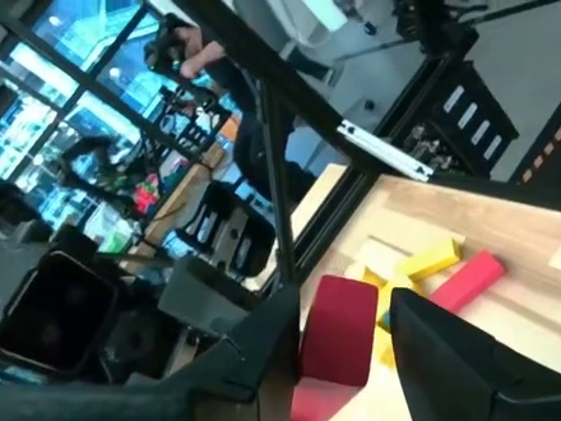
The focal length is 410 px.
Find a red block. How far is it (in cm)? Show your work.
Pixel: (480, 273)
Endpoints: (457, 272), (478, 295)
Span in pixels = sqrt((478 - 457)^2 + (295 - 272)^2) = 31 px
Physical span ≈ 2.9 cm
Depth = focal length * physical span / span in pixels = 410 * 2.9 / 31 = 38.4 cm
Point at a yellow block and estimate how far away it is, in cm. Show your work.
Pixel: (440, 255)
Endpoints: (402, 274), (458, 248)
Span in pixels = sqrt((458 - 402)^2 + (274 - 248)^2) = 62 px
Physical span ≈ 6.6 cm
Depth = focal length * physical span / span in pixels = 410 * 6.6 / 62 = 43.6 cm
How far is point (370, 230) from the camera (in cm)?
60.2
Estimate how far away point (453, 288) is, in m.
0.413
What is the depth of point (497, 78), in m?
1.959
